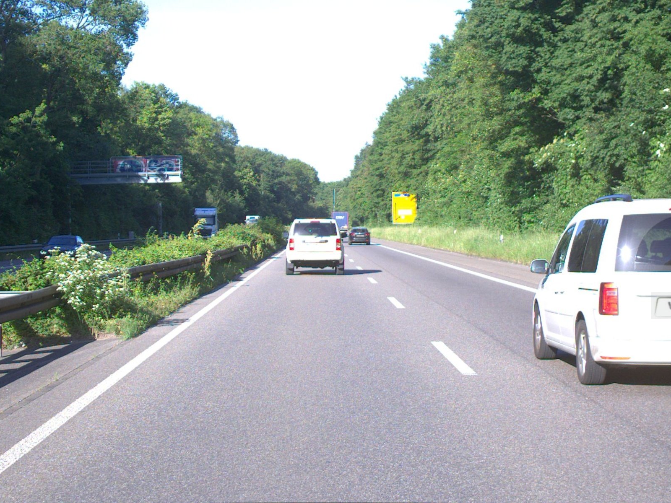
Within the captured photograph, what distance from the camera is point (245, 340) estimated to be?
19.0 meters

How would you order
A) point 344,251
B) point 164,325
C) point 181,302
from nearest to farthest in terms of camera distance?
point 164,325 → point 181,302 → point 344,251

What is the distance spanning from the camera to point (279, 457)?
9433mm

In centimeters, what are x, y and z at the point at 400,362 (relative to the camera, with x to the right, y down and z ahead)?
(72, 122, 1587)

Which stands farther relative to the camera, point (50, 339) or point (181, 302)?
point (181, 302)

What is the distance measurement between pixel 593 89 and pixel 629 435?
45586 millimetres

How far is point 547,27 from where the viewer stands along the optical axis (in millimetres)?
64754

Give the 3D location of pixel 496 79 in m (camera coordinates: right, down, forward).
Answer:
(7.93, -8.46, 70.95)

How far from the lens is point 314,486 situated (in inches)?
331

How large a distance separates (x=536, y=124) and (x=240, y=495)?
66236 millimetres

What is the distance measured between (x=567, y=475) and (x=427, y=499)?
1.07m

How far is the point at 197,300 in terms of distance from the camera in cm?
2759

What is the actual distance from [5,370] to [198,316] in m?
7.82

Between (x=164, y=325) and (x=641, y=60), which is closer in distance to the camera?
(x=164, y=325)

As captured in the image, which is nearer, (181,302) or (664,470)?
(664,470)

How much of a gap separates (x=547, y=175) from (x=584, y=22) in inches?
482

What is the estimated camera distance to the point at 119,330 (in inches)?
796

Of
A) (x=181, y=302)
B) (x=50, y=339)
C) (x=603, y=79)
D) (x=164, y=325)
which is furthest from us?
(x=603, y=79)

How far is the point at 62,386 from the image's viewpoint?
1352 centimetres

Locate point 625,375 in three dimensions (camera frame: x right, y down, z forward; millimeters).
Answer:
(2540, 1080, 12593)

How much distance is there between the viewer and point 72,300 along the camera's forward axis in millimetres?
20645

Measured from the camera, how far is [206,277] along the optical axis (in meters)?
33.3

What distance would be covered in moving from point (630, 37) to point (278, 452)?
155 ft
